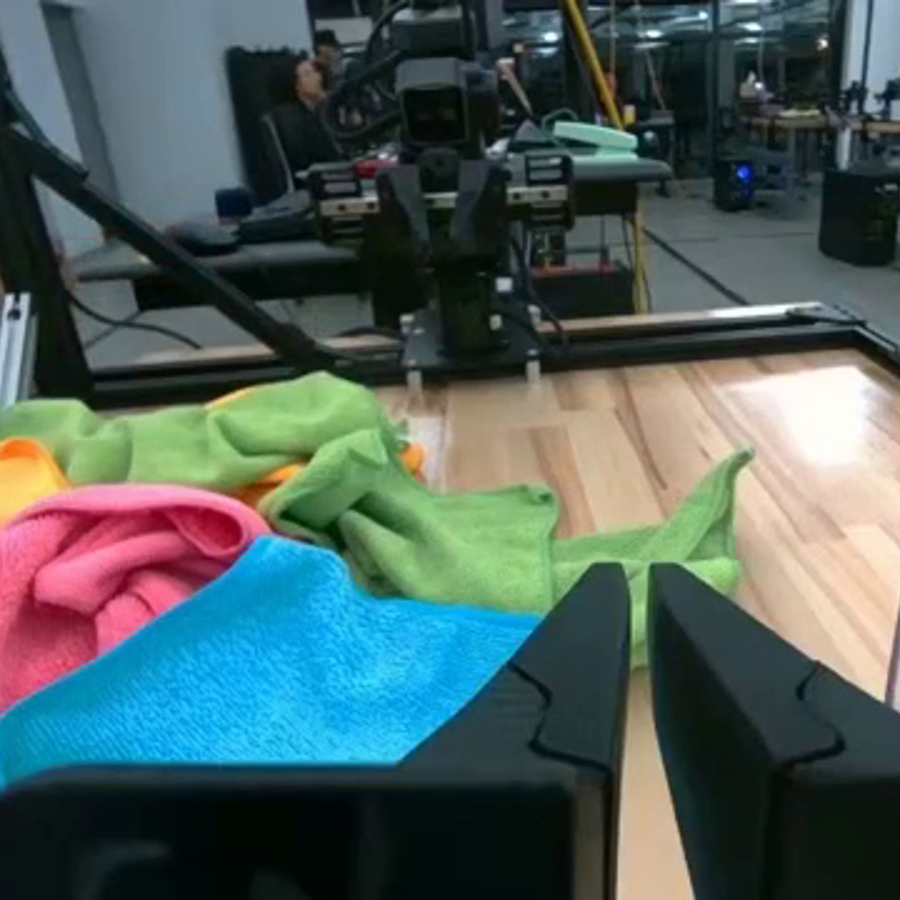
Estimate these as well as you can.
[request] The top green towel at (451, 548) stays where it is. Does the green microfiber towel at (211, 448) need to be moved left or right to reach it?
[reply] right
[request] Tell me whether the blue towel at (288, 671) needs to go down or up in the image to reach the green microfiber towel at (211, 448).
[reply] up
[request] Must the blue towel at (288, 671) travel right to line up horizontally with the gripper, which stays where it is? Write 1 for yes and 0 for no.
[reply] 1
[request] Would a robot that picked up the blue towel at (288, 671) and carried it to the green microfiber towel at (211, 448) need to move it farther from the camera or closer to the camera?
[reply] farther
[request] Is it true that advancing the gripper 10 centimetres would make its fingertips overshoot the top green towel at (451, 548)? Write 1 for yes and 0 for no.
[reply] 0
